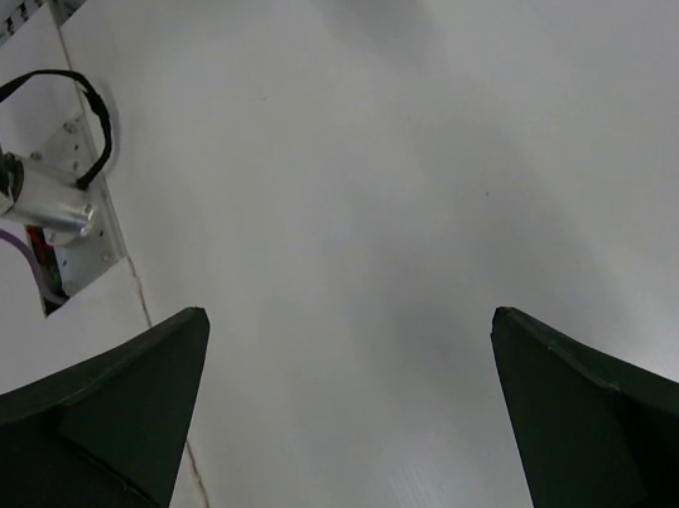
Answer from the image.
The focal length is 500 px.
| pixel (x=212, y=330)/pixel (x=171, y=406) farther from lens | Pixel (x=212, y=330). |
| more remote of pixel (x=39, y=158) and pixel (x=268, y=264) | Pixel (x=39, y=158). |
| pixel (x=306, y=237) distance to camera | 43 cm. |
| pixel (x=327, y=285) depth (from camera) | 41 cm. |
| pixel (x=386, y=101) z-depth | 41 cm. |
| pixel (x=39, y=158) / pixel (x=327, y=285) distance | 42 cm. |
